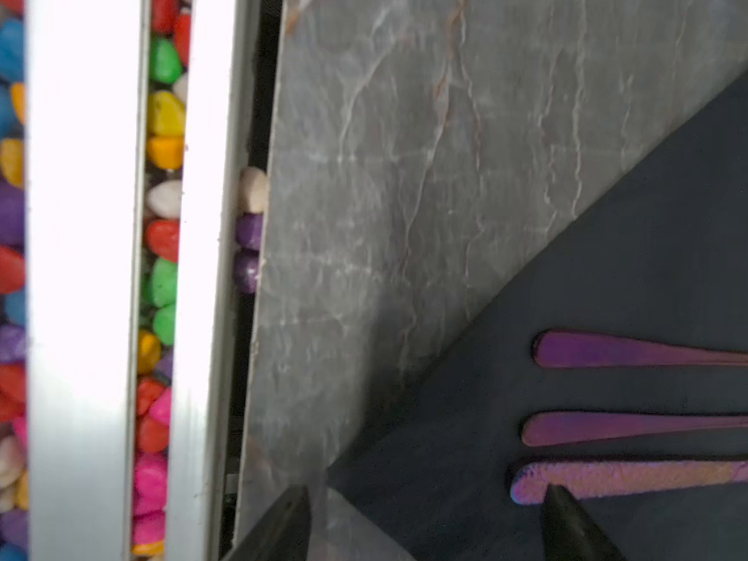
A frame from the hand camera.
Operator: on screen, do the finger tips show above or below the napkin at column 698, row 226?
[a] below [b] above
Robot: a
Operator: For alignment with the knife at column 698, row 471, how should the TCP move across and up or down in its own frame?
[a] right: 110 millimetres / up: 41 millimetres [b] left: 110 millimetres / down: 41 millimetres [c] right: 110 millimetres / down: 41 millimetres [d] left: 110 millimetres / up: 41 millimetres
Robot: c
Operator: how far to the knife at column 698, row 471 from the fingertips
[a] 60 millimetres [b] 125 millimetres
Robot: b
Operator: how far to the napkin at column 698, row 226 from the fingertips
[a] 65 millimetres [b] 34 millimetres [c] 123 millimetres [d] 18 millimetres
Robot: c
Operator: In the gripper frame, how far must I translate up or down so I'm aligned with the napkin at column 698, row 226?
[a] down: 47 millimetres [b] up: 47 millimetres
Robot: b
